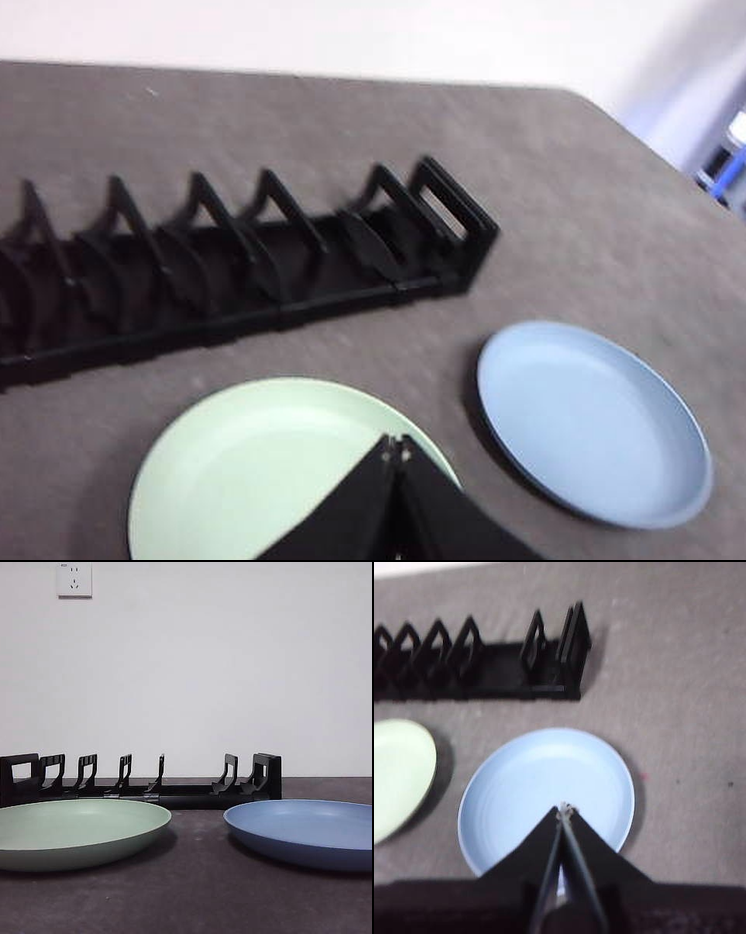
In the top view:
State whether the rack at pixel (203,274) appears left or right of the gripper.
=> Left.
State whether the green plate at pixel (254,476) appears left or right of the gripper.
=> Left.
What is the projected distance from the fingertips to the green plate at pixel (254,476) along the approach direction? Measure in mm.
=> Still 237 millimetres.
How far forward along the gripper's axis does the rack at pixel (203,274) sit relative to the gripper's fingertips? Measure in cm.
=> 35.5 centimetres ahead.
